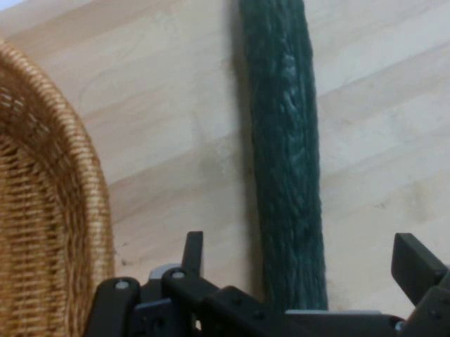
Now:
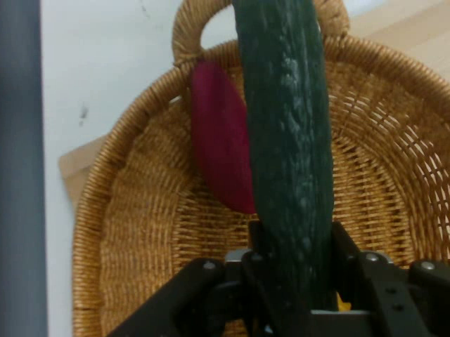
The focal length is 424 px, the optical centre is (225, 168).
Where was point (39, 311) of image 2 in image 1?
out of view
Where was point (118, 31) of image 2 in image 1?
out of view
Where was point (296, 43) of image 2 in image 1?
moved
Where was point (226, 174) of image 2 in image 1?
out of view
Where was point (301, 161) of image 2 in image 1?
out of view
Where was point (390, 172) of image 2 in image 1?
[51, 179]
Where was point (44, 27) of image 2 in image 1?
out of view
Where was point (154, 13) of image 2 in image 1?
out of view
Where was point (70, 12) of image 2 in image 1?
out of view
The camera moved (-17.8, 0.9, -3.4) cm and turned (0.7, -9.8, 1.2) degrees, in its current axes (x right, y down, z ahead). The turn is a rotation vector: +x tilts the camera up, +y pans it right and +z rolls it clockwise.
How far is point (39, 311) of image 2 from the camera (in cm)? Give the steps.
In image 1: out of view, so can't triangulate
Depth ≈ 33.8 cm
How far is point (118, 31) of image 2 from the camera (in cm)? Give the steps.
In image 1: out of view, so can't triangulate
Depth ≈ 37.3 cm
